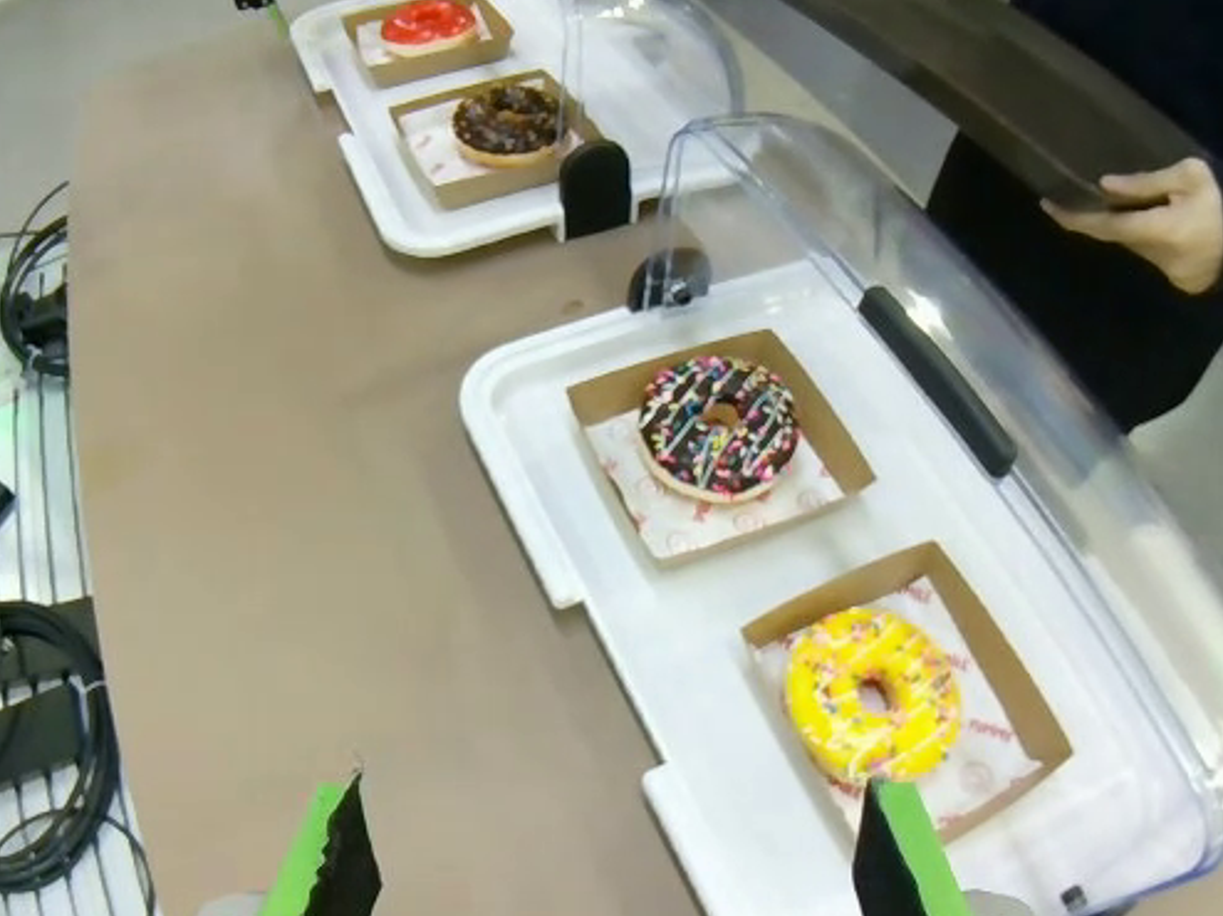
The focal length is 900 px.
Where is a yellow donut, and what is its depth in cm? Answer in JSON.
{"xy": [899, 738], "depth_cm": 41.3}
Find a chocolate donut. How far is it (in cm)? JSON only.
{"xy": [719, 417], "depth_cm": 50.9}
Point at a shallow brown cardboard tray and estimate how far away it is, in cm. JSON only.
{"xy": [882, 578], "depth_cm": 47.0}
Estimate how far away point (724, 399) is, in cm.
51.1
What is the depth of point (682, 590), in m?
0.48
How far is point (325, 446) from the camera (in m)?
0.54
